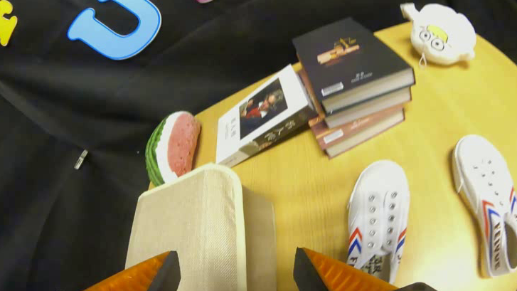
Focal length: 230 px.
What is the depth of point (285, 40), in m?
0.671
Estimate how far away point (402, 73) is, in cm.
27.2
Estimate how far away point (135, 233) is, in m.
0.365
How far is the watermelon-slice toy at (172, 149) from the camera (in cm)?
67.6
